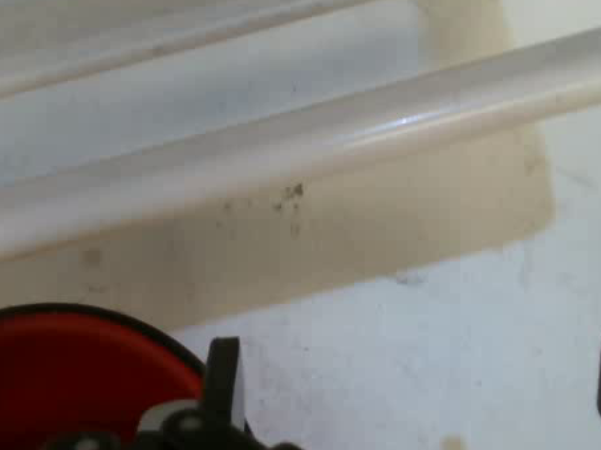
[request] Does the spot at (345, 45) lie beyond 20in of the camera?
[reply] No
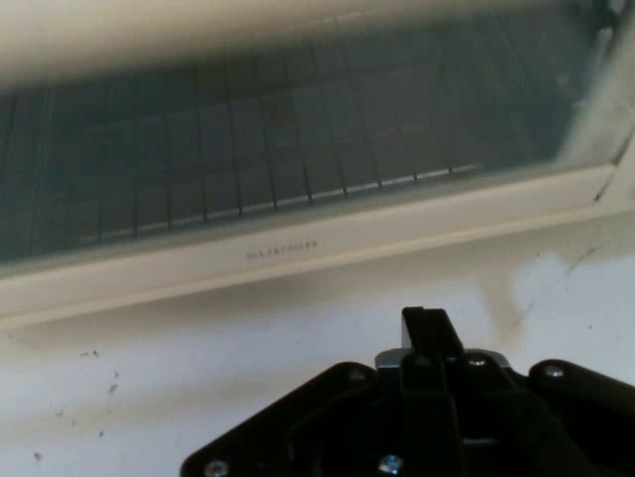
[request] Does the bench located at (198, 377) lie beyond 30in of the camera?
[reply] No
